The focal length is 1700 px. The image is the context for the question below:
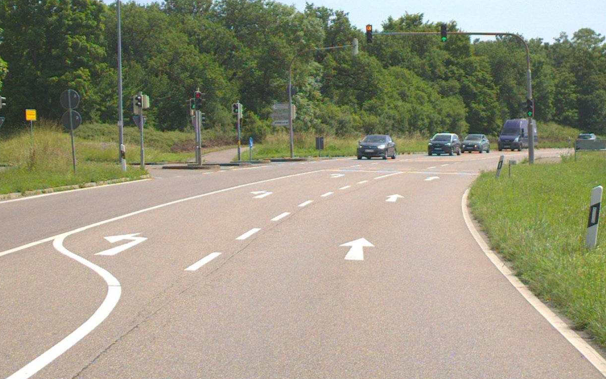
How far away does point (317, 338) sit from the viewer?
13218 millimetres

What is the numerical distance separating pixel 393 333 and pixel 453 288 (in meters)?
4.46

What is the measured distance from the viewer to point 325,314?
14930 mm

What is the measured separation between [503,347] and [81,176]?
3622 cm

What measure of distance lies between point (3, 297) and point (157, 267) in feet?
13.7

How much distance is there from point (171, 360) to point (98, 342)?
44.1 inches

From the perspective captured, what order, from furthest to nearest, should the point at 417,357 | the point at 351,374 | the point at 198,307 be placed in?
the point at 198,307, the point at 417,357, the point at 351,374

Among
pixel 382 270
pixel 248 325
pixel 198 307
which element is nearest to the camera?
pixel 248 325

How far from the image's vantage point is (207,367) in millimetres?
11277

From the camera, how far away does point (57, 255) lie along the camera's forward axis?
21.3 m

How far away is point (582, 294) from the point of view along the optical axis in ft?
50.3

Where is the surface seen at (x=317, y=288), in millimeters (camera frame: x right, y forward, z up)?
(144, 17605, -1017)

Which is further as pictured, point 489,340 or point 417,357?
point 489,340

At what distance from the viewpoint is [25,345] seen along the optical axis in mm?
12426

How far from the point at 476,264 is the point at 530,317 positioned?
631cm

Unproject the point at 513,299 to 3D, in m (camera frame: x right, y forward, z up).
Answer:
(2.08, 16.77, -1.08)

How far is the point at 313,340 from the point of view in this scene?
13.0 meters

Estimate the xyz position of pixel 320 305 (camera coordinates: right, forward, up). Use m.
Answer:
(0.16, 15.76, -1.07)

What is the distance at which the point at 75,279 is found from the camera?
59.4 feet

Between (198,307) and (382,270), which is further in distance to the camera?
(382,270)

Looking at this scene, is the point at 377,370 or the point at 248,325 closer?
the point at 377,370

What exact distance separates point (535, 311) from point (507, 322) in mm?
1048

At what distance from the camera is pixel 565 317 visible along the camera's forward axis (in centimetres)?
1494
